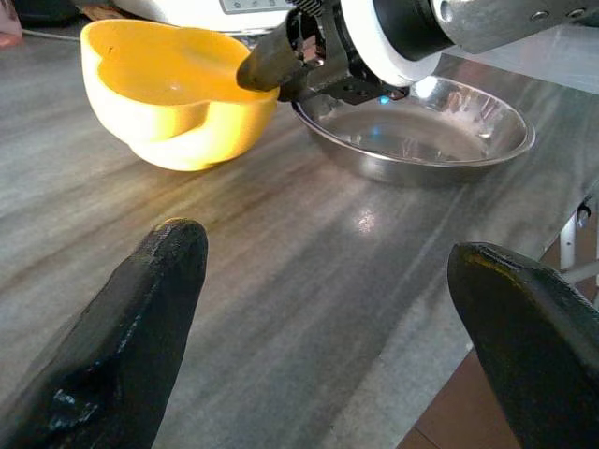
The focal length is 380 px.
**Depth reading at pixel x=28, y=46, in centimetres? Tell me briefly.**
Approximately 38.3 cm.

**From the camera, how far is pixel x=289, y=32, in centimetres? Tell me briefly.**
19.4 cm, roughly.

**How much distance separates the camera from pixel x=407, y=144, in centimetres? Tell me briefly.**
27.1 cm or so.

